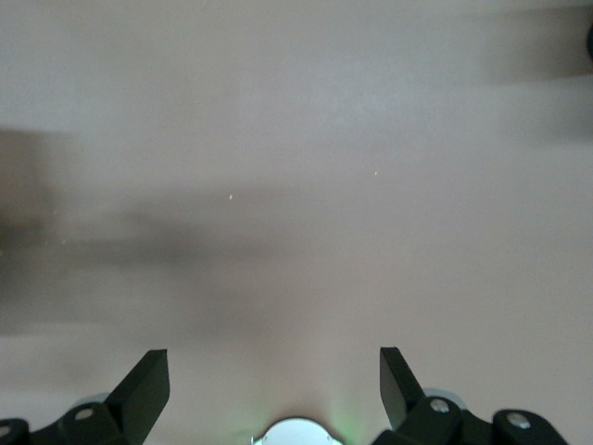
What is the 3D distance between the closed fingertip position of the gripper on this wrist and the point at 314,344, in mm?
544

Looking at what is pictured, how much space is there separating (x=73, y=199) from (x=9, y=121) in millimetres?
156

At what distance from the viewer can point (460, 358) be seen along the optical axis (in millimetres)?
681

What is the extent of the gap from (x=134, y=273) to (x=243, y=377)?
0.948ft

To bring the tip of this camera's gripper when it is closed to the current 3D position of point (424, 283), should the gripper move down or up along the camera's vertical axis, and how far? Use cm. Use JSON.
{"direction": "down", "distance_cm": 4.7}

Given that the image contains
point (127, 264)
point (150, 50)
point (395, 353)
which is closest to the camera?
point (395, 353)

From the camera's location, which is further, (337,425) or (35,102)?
(337,425)

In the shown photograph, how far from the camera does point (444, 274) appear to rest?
640 mm

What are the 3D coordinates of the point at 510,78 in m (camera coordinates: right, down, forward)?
(0.332, -0.229, 0.559)

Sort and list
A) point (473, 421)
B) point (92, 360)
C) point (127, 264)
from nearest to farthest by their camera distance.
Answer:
point (473, 421), point (127, 264), point (92, 360)

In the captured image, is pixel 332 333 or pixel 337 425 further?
pixel 337 425

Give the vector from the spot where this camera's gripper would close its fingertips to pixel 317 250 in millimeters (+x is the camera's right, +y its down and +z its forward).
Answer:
(43, -13, 470)

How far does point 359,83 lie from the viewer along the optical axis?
56.5 centimetres

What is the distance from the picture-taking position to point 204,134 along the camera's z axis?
588mm

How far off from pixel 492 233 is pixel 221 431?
65.4 centimetres

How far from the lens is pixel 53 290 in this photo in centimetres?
66.2

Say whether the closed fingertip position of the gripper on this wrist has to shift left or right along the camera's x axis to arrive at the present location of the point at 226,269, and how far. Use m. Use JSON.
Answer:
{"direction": "left", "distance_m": 0.119}

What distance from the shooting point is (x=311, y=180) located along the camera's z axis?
1.980ft

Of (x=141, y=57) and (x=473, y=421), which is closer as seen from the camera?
(x=473, y=421)

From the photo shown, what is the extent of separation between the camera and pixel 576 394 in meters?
0.695

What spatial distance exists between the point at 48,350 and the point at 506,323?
878 millimetres

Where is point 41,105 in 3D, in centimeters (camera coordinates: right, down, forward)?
(-42.1, -19.4, 58.0)

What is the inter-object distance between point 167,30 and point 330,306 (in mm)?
533

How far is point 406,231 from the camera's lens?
62.2cm

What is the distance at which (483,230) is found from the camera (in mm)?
619

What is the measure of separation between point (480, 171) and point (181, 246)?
0.529 meters

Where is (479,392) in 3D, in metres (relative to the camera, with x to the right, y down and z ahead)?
(0.355, 0.332, 0.699)
